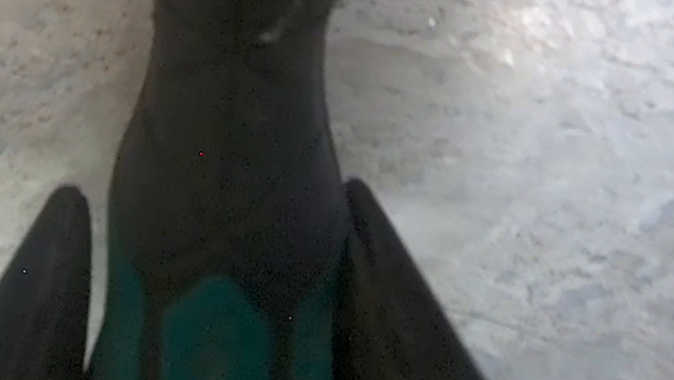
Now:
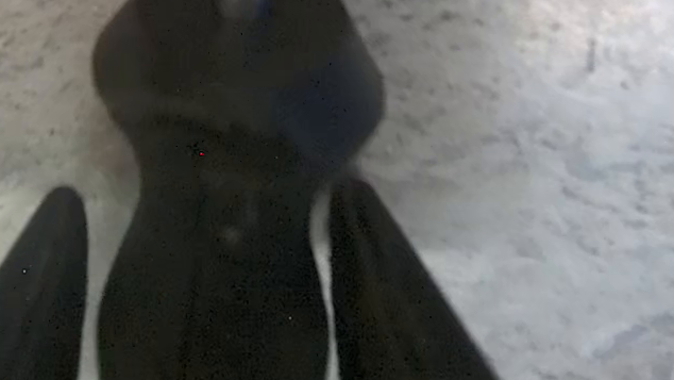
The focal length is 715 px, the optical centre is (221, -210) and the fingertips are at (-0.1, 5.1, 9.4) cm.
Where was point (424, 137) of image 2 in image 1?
[465, 8]
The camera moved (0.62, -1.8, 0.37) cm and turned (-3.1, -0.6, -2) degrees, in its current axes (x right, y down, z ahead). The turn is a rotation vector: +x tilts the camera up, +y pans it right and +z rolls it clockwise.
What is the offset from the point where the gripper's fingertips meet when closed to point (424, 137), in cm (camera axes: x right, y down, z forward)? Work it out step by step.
Match in image 1: (465, 8)
Lens distortion: small
Without the rotation = (465, 8) rotated by (3.1, 0.6, 2) degrees = (463, -25)
Shift in y = -25 - 137 = -162 px
Pixels from centre = -25 - (-210) = 185 px
Depth = (focal length * move down - pixels from centre * move ahead) / shift = (715 * (-1.8) - 185 * 0.37) / (-162) = (-1287 - 68.45) / (-162) = -1355.45 / (-162) = 8.4 cm
Right of the camera ~ 2.4 cm
Down from the camera ~ 3.8 cm
Offset = (right, down, depth) - fingertips = (2.4, 3.8, 8.4) - (-0.1, 5.1, 9.4) = (2.5, -1.3, -1.0) cm
Would the fingertips close on that exact spot? maybe
